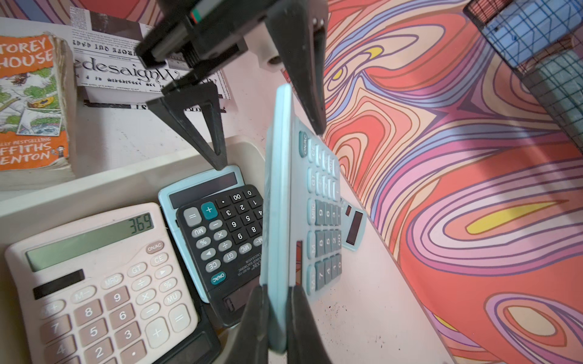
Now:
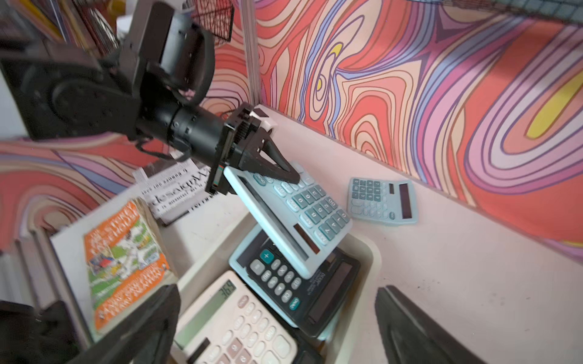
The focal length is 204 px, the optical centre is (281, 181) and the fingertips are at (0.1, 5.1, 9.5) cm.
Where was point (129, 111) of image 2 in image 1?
out of view
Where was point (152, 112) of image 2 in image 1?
out of view
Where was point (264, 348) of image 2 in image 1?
[157, 313]
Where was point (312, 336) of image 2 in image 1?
[224, 322]
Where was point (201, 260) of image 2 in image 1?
[121, 171]
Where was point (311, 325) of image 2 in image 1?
[228, 312]
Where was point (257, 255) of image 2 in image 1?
[198, 203]
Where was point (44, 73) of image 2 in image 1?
out of view
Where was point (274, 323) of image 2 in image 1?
[182, 288]
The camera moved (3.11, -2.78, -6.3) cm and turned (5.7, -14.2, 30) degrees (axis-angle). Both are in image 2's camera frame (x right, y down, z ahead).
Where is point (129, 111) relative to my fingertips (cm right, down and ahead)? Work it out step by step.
In image 1: out of view, so can't triangulate
Estimated depth ≈ 18.3 cm
Right of the camera ≈ -13.6 cm
Down from the camera ≈ -5.9 cm
Offset = (right, down, depth) - fingertips = (-13.6, -5.9, 18.3) - (0.1, 5.1, 9.5) = (-13.7, -11.0, 8.8) cm
Would closing now pinch that exact spot? no
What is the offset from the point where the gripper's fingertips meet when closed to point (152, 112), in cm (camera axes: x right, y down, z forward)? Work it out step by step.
In image 1: out of view, so can't triangulate
Estimated depth ≈ 21.2 cm
Right of the camera ≈ -13.4 cm
Down from the camera ≈ -6.7 cm
Offset = (right, down, depth) - fingertips = (-13.4, -6.7, 21.2) - (0.1, 5.1, 9.5) = (-13.5, -11.8, 11.7) cm
Would closing now pinch that exact spot? no
